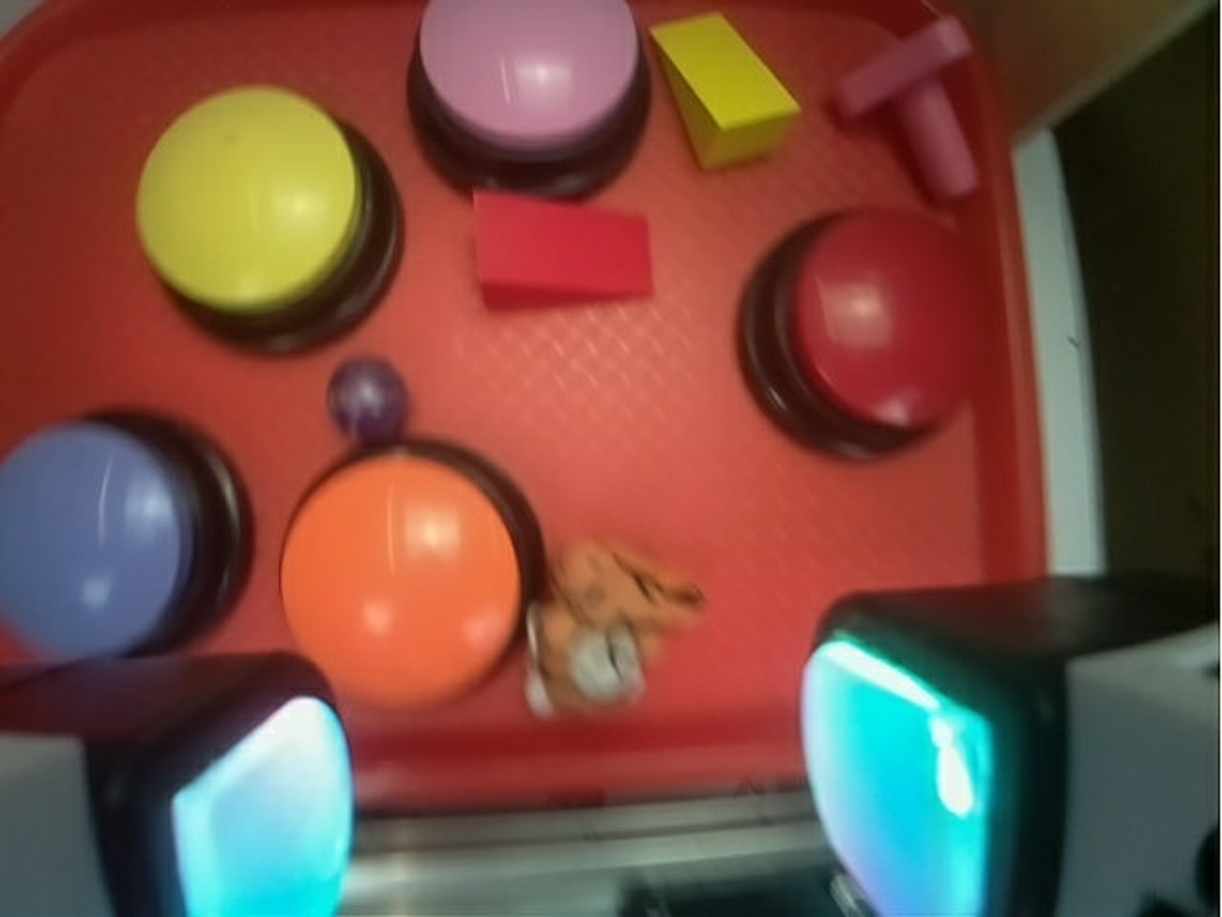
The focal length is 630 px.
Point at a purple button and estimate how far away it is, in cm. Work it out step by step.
Pixel: (531, 75)
Edges: (428, 75), (632, 75)
Apparent span = 632 - 428 = 204 px
Actual span ≈ 6.6 cm
Distance = focal length · actual span / apparent span = 630 · 6.6 / 204 = 20.4 cm
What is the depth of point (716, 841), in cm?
20.2
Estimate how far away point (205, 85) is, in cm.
22.3
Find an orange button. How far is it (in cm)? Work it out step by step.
Pixel: (401, 583)
Edges: (366, 461), (435, 702)
Apparent span = √((435 - 366)² + (702 - 461)²) = 251 px
Actual span ≈ 7.5 cm
Distance = focal length · actual span / apparent span = 630 · 7.5 / 251 = 18.8 cm
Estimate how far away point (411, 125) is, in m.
0.226
